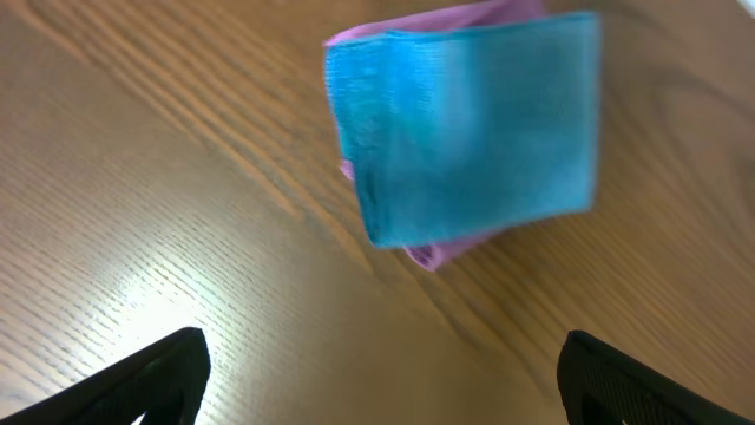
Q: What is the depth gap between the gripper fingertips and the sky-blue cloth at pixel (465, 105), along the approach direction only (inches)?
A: 5.3 in
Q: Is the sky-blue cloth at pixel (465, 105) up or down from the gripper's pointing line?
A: up
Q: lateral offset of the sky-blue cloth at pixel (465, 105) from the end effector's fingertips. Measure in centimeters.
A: right by 4.5 cm
